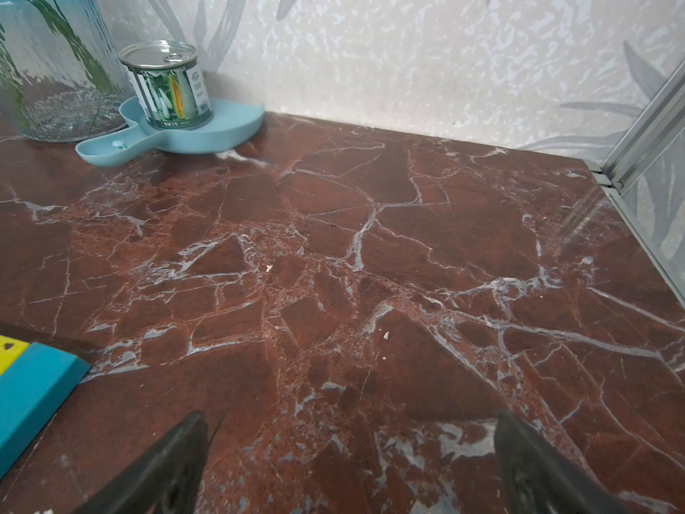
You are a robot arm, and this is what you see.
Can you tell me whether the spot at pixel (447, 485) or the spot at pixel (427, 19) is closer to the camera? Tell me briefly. That's the spot at pixel (447, 485).
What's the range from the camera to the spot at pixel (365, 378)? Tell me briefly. 7.2 inches, roughly.
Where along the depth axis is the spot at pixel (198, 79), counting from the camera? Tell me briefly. The spot at pixel (198, 79) sits about 12.9 inches away.
